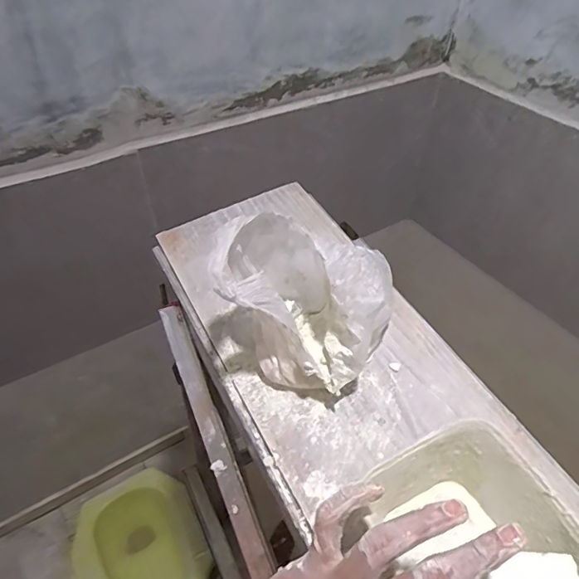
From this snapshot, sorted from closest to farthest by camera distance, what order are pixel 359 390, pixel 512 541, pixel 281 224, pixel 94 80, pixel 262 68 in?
pixel 512 541
pixel 281 224
pixel 359 390
pixel 94 80
pixel 262 68

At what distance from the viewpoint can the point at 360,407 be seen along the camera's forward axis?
0.43m

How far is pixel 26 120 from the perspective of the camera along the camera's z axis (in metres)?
0.79

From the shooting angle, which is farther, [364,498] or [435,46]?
[435,46]

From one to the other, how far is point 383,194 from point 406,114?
0.785ft

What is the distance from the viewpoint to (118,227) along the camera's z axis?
41.24 inches

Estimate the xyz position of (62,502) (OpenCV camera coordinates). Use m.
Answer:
(-0.678, 0.636, 1.410)

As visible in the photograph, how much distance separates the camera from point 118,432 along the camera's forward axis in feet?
4.58

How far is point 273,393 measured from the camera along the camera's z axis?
444mm

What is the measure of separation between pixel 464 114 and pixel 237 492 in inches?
41.61

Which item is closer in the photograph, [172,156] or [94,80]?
[94,80]

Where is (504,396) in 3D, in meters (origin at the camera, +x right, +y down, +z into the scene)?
(0.593, 0.296, 1.297)

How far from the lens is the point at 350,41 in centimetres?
103.7

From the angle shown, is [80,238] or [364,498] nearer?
[364,498]

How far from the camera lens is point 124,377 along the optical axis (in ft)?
4.29

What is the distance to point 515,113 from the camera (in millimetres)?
1092

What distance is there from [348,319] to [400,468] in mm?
121

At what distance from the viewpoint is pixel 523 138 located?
110.0cm

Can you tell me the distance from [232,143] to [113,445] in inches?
37.87

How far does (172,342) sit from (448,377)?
0.30m

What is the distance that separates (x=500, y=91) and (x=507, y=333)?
62.4cm

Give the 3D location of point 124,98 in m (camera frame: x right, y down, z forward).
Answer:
(-0.296, -0.344, 0.848)

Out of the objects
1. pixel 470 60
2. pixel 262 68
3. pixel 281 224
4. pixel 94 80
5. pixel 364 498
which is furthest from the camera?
pixel 470 60
